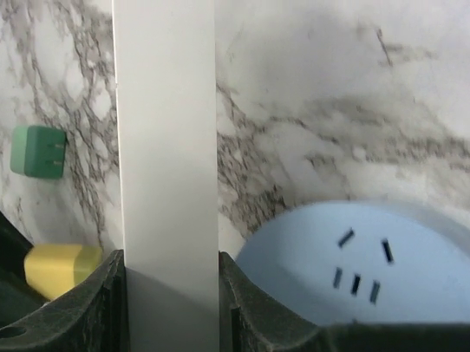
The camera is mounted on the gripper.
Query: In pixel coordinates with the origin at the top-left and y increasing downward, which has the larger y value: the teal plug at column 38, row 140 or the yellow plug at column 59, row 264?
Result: the yellow plug
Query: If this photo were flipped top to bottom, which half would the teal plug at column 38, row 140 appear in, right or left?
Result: left
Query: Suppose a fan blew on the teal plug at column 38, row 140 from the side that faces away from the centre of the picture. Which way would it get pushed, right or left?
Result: right
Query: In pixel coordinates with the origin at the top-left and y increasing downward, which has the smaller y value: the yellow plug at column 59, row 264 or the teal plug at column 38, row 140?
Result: the teal plug
